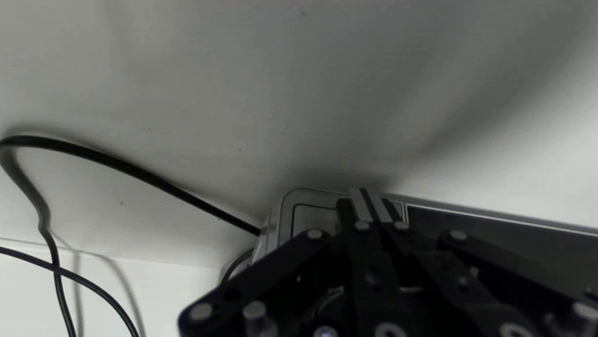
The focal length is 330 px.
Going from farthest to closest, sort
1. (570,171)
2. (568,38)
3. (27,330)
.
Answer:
(27,330) → (570,171) → (568,38)

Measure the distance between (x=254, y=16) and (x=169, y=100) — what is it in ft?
0.21

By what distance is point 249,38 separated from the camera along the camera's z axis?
12.4 cm

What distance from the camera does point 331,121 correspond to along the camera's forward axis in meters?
0.16

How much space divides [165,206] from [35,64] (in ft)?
0.49

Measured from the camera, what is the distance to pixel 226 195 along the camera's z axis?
0.809 feet

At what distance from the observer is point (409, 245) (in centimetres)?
11.6

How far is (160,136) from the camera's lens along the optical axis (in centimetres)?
18.4

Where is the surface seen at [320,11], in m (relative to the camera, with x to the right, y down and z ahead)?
(0.007, -0.053, 0.112)

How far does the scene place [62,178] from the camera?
9.36 inches

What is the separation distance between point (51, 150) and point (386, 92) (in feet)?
0.67

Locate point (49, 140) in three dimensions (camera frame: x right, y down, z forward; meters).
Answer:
(-0.144, -0.016, 0.190)

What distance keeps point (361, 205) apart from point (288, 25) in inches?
3.19

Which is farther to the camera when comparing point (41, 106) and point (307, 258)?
point (41, 106)

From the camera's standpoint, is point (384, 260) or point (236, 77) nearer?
point (384, 260)

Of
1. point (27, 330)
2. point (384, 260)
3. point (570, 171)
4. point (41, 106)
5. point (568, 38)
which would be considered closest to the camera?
point (384, 260)

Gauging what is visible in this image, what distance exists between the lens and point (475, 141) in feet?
0.56

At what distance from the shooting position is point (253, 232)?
0.28m

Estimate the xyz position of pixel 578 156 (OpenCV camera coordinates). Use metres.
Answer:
(0.148, -0.006, 0.176)

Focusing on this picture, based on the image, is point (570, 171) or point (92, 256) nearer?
point (570, 171)

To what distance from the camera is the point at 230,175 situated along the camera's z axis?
0.22 m

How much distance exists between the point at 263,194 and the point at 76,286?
1.035 feet

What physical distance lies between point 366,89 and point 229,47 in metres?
0.06
